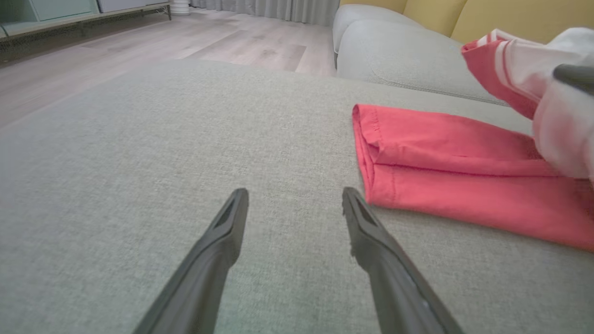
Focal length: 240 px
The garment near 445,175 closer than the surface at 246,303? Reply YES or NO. NO
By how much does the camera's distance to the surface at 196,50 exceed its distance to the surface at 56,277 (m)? 1.56 m
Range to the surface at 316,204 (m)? 0.17 m
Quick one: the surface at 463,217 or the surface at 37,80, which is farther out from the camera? the surface at 37,80
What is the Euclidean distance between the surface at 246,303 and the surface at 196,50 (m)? 1.92 m
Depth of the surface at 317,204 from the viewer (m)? 0.17 m
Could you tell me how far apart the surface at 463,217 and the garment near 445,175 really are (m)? 0.04 m
